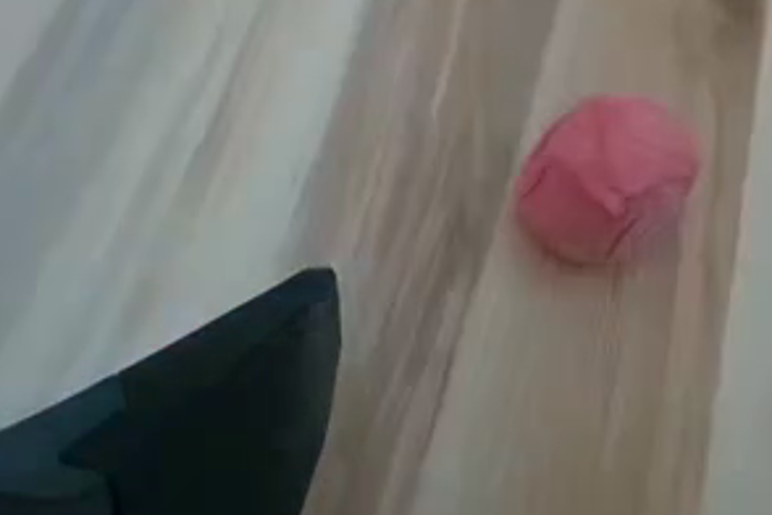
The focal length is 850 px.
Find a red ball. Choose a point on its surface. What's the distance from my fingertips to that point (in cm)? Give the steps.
Where the fingertips would meet: at (586, 302), depth ≈ 11.0 cm
Red ball: at (607, 179), depth ≈ 13.4 cm
Forward = object depth − fingertip depth = 13.4 − 11.0 = 2.4 cm
Right of the fingertips ≈ 0.6 cm
Down from the fingertips ≈ -1.5 cm
Distance = √(forward² + right² + down²) = √(2.4² + 0.6² + (-1.5)²) = 2.9 cm
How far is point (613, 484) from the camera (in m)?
0.134
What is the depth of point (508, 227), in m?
0.151
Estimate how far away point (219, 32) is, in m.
0.158
